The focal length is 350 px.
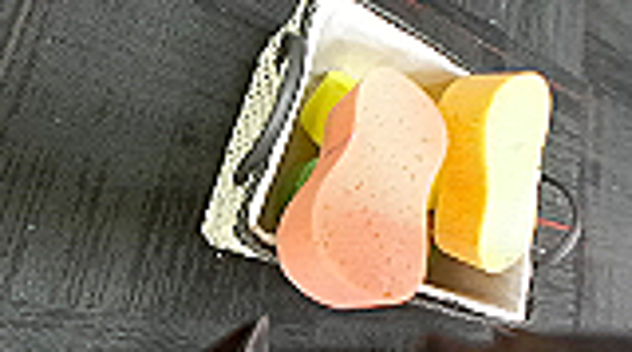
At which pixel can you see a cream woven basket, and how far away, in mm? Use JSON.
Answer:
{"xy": [242, 176], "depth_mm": 317}

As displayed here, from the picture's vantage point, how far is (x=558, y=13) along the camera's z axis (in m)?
0.87

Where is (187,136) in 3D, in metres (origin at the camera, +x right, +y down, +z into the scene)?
(-0.163, -0.050, 0.449)

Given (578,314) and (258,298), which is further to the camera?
(578,314)

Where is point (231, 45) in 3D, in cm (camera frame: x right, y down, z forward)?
(-11.7, -17.9, 48.9)

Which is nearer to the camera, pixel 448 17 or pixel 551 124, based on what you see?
pixel 448 17

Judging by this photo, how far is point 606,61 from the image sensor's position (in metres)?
0.94

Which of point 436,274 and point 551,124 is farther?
point 551,124

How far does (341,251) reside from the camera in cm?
25.7

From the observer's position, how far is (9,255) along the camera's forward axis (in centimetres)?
35.7

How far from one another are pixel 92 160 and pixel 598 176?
3.465ft

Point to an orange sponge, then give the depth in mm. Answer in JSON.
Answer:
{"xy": [369, 187], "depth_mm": 293}

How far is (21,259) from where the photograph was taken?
361mm

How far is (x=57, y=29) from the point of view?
39.8 cm

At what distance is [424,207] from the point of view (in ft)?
1.05

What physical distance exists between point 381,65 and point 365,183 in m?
0.21

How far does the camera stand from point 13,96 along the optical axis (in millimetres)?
373

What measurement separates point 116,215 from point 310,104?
0.868 ft

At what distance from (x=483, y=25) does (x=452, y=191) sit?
49.2cm
